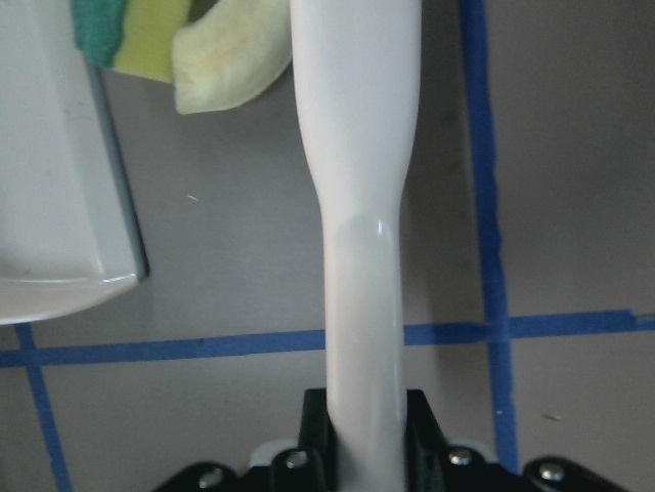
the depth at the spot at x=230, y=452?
9.4 inches or so.
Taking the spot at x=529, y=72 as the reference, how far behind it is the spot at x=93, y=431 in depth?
Roughly 2.7 inches.
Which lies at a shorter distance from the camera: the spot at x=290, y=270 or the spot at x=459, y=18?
The spot at x=459, y=18 is nearer the lens.
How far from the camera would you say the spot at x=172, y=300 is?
The camera is 9.0 inches from the spot at x=172, y=300.
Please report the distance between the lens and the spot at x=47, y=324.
9.5 inches.
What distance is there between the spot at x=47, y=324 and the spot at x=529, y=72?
Around 9.9 inches.
